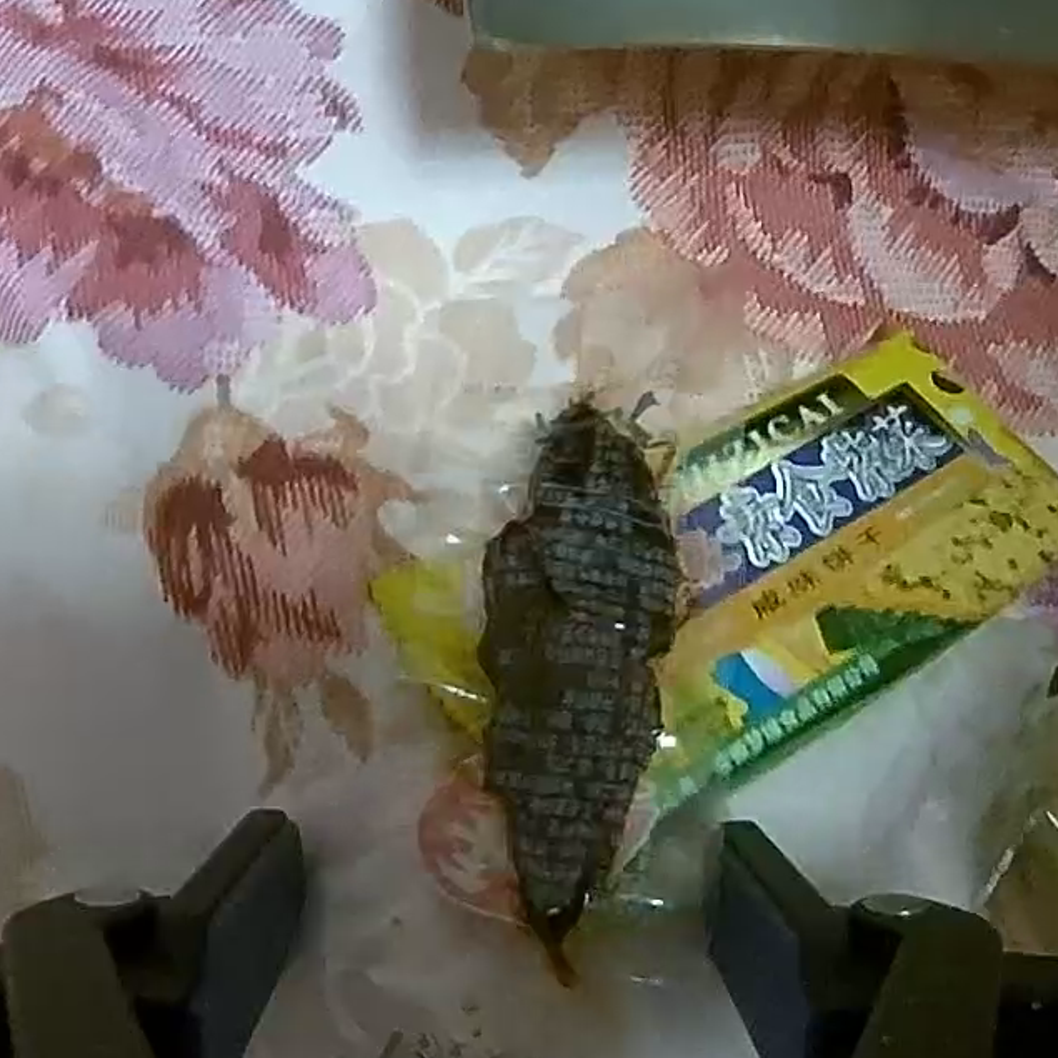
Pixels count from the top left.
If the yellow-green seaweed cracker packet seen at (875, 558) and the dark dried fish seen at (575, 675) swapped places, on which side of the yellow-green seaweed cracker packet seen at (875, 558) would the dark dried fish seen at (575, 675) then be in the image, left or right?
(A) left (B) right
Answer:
(B)
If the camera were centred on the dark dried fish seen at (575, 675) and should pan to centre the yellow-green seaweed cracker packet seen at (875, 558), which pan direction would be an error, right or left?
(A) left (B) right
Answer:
(A)
